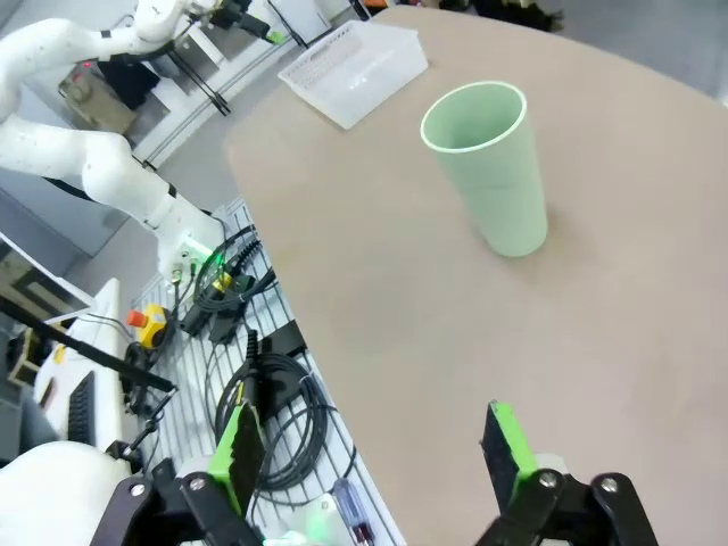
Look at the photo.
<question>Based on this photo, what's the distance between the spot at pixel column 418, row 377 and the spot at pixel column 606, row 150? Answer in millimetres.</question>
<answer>327</answer>
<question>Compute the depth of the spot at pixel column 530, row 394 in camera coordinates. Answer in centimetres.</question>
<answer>32.3</answer>
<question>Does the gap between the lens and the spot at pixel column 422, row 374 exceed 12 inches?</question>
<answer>Yes</answer>
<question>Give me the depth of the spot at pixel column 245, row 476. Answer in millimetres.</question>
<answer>114</answer>
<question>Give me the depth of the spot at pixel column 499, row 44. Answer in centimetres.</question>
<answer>59.7</answer>
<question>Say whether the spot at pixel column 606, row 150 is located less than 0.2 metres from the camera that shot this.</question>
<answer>No</answer>
